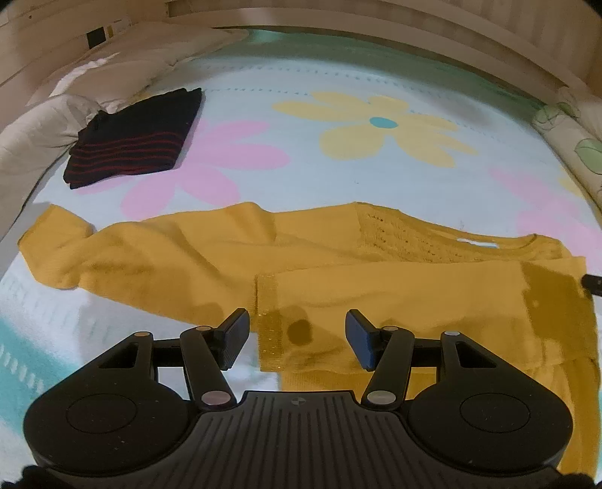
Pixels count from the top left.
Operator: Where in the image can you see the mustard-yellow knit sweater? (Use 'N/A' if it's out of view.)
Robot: column 376, row 263
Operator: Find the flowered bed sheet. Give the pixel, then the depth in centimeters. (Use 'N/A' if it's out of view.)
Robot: column 338, row 158, 33.1 centimetres
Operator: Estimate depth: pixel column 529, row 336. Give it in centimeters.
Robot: 19.1 centimetres
